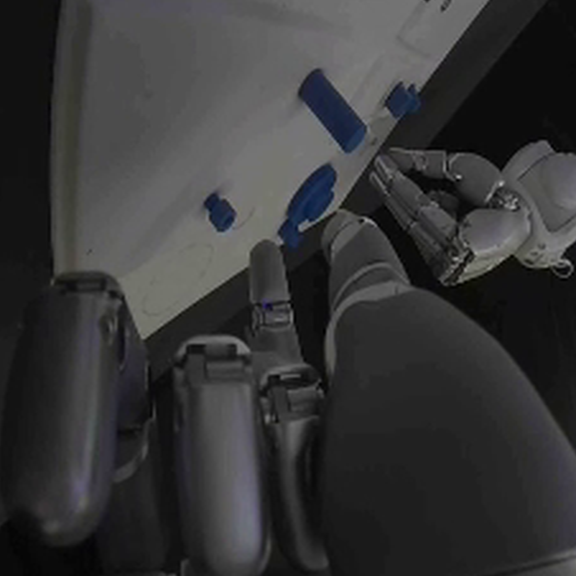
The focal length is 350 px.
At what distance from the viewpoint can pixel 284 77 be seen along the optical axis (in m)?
0.15

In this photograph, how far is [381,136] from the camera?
1.258 feet

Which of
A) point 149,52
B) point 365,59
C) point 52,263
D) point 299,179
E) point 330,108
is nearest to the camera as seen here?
point 149,52

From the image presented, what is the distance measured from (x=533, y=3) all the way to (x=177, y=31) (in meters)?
0.65

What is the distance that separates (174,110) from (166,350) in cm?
24.8

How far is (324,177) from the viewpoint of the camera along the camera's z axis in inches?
12.19

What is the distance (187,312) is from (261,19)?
0.751 feet

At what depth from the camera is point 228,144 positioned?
156 mm

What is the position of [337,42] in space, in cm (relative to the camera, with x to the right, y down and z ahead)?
(2.2, -10.2, 16.1)

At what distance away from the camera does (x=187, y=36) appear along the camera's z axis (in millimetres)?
97

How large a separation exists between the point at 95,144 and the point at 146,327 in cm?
16.7

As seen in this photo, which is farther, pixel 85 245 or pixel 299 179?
pixel 299 179

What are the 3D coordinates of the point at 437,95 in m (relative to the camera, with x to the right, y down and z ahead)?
(0.201, -0.222, 0.425)

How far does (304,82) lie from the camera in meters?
0.16

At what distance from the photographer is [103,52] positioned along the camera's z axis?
7.9 centimetres

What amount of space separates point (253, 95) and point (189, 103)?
35mm

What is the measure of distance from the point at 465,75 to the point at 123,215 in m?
0.54

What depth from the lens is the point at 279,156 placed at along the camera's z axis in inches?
8.20

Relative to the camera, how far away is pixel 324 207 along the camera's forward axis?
1.101ft

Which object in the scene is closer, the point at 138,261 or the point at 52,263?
the point at 52,263

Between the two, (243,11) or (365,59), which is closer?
(243,11)

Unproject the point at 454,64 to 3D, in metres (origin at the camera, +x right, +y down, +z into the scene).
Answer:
(0.207, -0.240, 0.379)

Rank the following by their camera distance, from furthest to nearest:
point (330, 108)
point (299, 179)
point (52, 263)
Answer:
point (299, 179)
point (330, 108)
point (52, 263)
